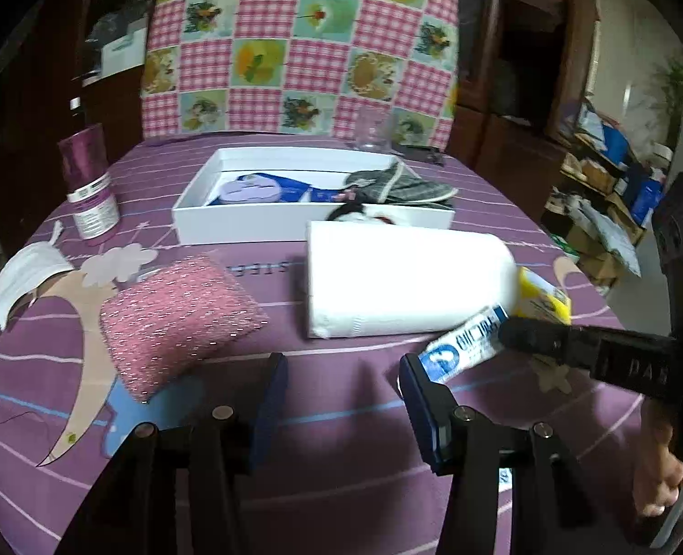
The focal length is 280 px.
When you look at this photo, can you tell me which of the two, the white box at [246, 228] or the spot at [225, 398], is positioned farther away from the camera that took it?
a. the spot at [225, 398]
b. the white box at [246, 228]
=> b. the white box at [246, 228]
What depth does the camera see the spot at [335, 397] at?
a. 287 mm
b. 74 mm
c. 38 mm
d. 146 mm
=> d. 146 mm
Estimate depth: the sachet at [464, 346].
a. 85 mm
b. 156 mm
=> b. 156 mm
